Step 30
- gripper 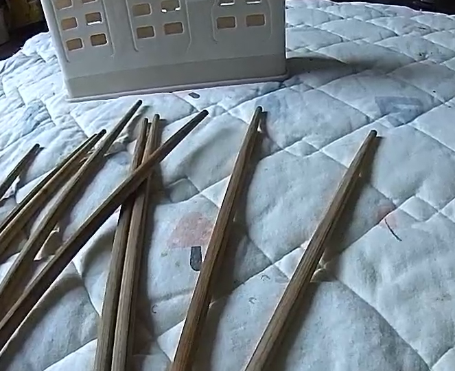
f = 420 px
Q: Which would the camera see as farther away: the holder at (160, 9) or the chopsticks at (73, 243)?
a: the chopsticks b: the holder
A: b: the holder
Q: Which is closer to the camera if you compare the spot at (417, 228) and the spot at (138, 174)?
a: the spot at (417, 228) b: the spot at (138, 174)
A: a: the spot at (417, 228)
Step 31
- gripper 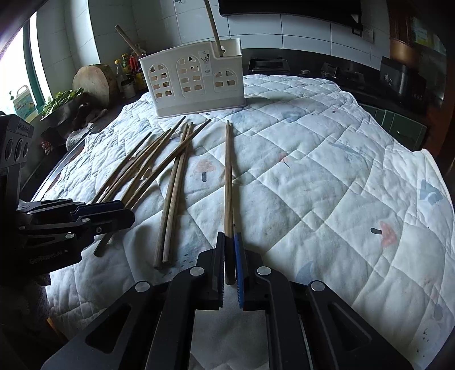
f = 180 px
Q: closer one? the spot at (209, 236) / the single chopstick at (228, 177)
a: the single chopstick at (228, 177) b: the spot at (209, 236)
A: b: the spot at (209, 236)
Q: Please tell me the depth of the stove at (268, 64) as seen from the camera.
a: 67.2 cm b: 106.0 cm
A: a: 67.2 cm
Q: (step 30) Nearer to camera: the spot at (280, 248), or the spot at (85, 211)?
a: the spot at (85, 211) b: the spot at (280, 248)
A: b: the spot at (280, 248)
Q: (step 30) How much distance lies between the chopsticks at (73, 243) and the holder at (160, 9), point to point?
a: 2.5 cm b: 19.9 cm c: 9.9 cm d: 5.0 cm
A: b: 19.9 cm
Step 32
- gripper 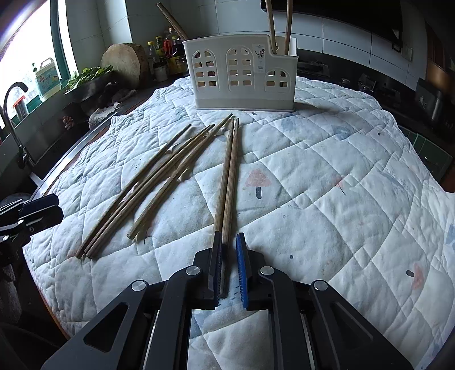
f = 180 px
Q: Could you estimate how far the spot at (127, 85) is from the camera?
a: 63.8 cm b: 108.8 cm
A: a: 63.8 cm
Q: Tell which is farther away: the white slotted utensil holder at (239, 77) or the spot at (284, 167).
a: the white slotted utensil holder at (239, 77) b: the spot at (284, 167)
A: a: the white slotted utensil holder at (239, 77)
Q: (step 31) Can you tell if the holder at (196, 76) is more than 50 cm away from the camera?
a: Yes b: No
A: b: No
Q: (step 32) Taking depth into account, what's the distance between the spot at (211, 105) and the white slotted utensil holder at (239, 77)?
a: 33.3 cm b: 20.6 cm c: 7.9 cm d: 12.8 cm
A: c: 7.9 cm
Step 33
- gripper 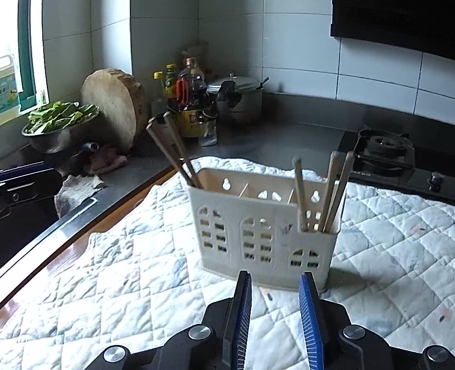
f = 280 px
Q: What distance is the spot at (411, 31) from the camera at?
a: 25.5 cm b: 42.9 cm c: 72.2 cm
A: c: 72.2 cm
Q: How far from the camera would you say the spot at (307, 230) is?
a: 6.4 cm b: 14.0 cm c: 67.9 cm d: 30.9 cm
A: d: 30.9 cm
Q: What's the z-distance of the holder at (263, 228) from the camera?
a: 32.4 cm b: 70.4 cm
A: a: 32.4 cm
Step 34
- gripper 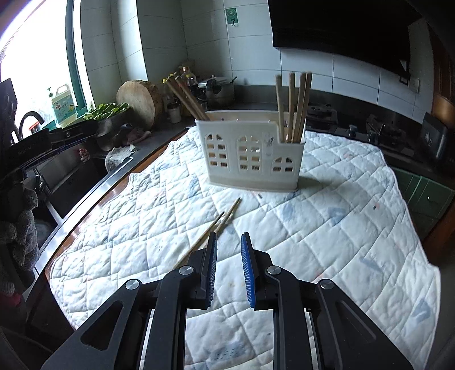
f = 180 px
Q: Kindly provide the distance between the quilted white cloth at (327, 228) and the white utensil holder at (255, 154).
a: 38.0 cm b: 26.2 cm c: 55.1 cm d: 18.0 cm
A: d: 18.0 cm
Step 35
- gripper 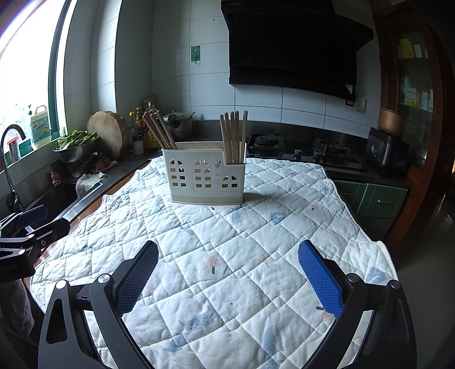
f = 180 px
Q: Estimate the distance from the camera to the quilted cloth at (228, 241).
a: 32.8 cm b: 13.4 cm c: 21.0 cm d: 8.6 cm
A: a: 32.8 cm
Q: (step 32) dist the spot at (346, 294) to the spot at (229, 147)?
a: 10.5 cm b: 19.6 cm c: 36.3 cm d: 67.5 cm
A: b: 19.6 cm
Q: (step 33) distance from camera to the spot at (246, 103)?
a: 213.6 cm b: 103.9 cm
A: b: 103.9 cm
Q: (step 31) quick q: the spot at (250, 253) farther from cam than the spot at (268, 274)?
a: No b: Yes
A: b: Yes
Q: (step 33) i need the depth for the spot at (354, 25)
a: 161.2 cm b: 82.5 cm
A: b: 82.5 cm
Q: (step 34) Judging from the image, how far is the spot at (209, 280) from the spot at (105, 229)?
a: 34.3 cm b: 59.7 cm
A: a: 34.3 cm
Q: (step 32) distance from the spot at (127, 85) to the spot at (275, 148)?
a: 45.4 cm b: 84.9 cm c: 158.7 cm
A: b: 84.9 cm
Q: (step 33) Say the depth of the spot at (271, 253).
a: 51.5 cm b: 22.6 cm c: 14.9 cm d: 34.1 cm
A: d: 34.1 cm
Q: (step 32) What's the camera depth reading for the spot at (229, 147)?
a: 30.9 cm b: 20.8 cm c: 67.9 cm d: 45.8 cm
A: b: 20.8 cm
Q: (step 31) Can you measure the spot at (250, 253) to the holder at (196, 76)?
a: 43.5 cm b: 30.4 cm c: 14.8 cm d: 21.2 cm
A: b: 30.4 cm
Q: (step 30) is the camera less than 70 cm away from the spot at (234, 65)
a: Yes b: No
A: a: Yes
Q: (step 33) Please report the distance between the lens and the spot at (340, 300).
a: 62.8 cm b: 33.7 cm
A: b: 33.7 cm
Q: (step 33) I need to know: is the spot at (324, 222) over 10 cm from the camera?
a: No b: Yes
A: b: Yes
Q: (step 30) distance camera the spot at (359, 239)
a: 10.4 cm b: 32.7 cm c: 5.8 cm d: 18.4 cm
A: d: 18.4 cm
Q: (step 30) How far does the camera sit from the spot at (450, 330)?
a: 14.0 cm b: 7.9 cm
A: a: 14.0 cm
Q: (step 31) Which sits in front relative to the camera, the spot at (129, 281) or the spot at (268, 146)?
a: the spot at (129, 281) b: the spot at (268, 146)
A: a: the spot at (129, 281)
